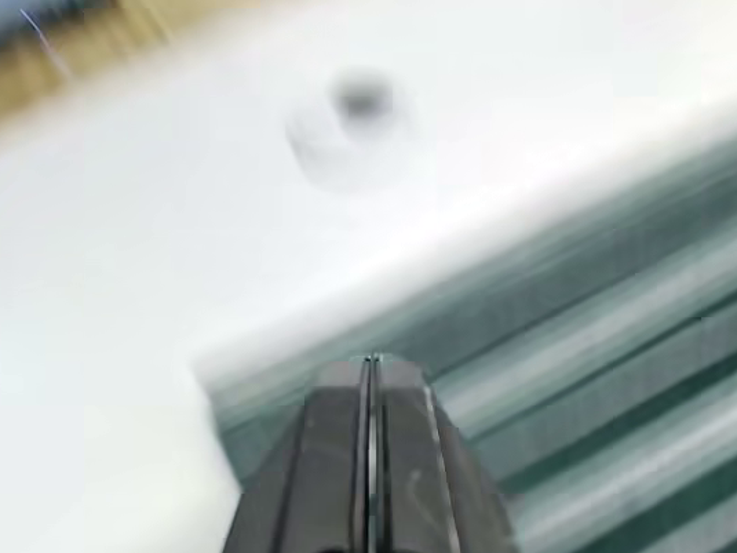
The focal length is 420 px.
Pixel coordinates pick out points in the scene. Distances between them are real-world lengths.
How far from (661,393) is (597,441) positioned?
0.081ft

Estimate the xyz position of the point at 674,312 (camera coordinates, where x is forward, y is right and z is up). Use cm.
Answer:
(13.4, 9.6, -1.2)

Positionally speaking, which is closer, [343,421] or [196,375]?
[343,421]

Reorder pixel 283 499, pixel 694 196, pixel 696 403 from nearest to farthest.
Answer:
pixel 283 499
pixel 696 403
pixel 694 196

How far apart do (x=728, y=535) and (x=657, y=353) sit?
0.050 metres

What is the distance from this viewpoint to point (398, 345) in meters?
0.138

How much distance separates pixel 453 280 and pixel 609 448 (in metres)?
0.069

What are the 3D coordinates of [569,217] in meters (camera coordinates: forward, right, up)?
(0.159, 0.074, 0.021)

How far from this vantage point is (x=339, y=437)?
0.213ft

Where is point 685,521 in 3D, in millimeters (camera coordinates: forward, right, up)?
(102, 81, -63)

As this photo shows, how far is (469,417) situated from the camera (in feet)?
0.402

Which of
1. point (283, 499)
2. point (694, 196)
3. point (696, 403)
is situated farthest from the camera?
point (694, 196)

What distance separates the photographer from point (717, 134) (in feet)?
0.571

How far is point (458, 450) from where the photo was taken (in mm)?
64

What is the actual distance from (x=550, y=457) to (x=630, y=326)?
0.165ft

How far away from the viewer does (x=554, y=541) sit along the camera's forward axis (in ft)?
0.337

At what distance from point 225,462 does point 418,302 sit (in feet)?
0.270

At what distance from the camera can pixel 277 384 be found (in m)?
0.136

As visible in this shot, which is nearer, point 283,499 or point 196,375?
point 283,499

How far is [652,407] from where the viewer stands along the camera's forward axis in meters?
0.119

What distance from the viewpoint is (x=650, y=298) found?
13.7 centimetres

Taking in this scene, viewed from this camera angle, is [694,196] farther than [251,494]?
Yes

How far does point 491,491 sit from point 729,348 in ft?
0.367
